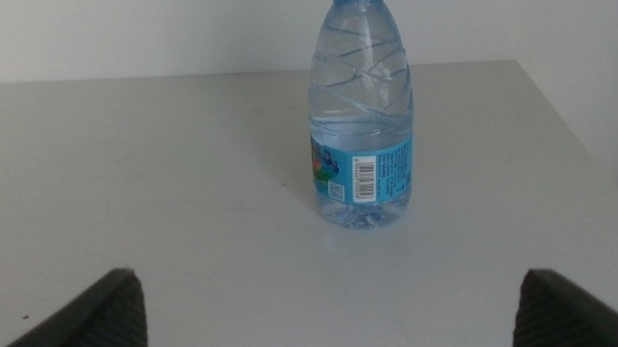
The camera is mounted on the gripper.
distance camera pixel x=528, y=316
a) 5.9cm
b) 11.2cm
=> b) 11.2cm
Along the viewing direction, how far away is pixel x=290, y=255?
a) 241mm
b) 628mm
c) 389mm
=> c) 389mm
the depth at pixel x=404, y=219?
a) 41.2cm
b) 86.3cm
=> a) 41.2cm
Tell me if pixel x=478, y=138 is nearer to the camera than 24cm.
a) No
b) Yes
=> a) No
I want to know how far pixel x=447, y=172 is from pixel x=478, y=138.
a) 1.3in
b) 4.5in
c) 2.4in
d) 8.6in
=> c) 2.4in
